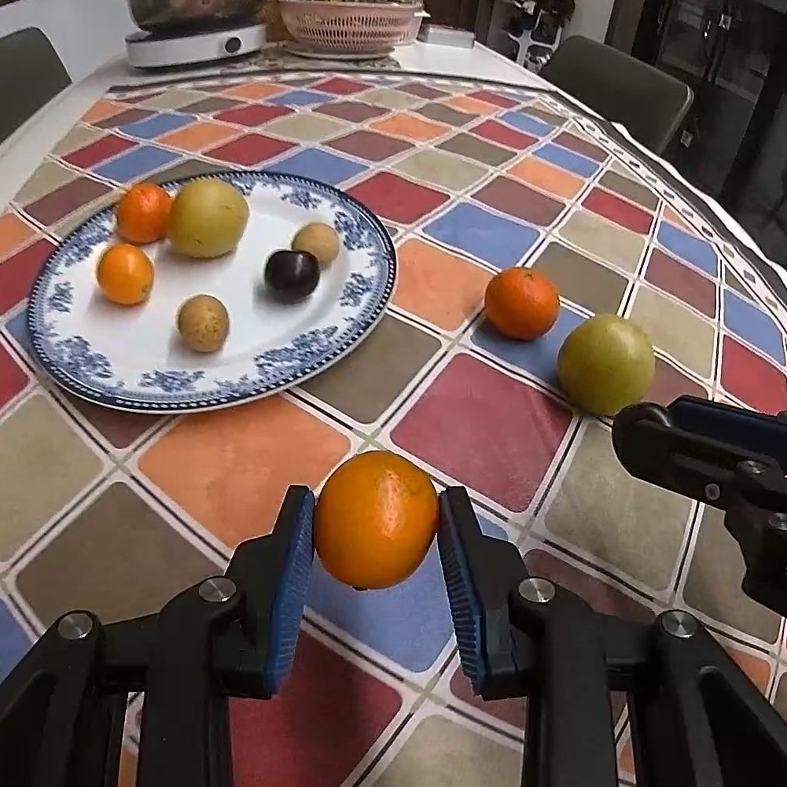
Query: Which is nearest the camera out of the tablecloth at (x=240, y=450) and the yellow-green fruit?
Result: tablecloth
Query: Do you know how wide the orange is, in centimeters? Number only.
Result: 2.8
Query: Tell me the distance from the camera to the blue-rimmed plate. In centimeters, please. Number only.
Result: 21.2
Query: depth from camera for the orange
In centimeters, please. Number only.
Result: 10.3
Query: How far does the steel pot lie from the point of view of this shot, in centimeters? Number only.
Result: 52.9
